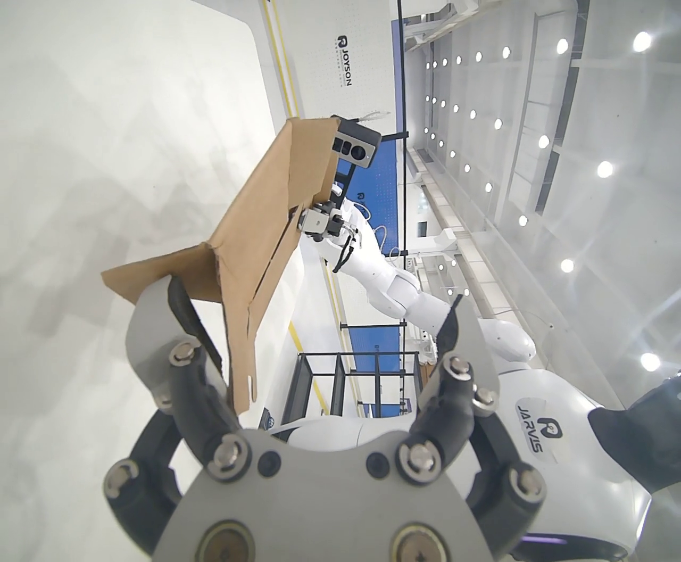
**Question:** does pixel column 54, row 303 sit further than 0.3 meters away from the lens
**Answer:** No.

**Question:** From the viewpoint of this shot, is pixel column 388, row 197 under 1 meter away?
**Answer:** No.

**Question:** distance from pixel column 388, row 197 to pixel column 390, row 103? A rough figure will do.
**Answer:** 0.9 meters.

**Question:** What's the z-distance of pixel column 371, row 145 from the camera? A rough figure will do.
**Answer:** 0.3 meters.

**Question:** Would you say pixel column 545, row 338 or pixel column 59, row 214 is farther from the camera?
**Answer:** Pixel column 545, row 338.

